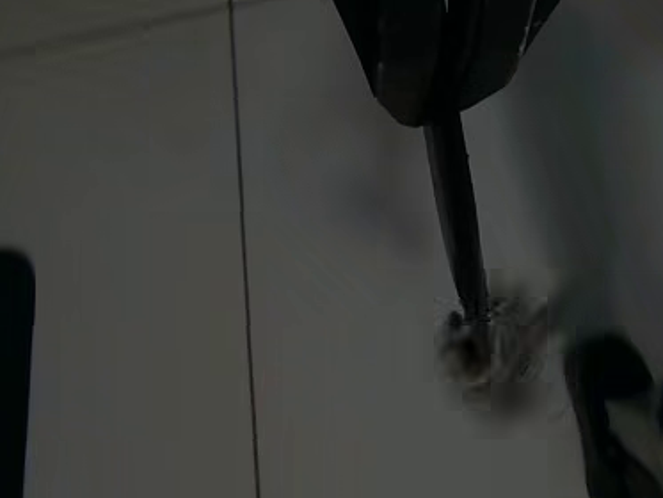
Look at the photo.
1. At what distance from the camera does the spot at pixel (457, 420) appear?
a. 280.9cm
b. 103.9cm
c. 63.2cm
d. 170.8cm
c. 63.2cm
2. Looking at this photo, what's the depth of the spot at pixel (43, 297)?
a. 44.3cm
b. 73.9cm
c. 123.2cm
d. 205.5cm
b. 73.9cm
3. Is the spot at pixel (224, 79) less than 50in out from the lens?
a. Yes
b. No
a. Yes
